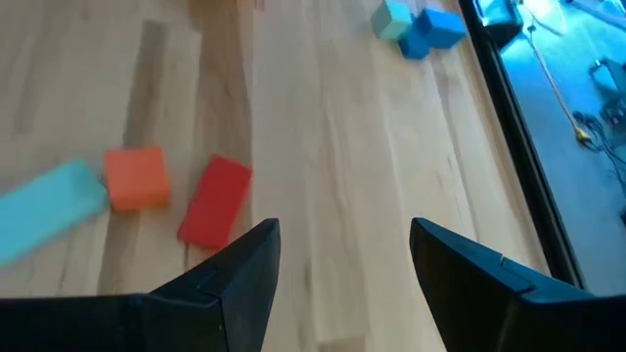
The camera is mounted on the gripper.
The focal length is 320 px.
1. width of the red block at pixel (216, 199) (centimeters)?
3.1
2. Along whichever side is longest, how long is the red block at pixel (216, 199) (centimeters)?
6.1
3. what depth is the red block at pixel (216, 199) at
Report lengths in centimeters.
20.8
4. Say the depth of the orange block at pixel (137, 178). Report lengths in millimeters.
181
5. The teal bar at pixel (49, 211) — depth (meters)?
0.170
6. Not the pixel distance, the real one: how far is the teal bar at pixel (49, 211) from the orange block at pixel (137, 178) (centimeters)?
4.7
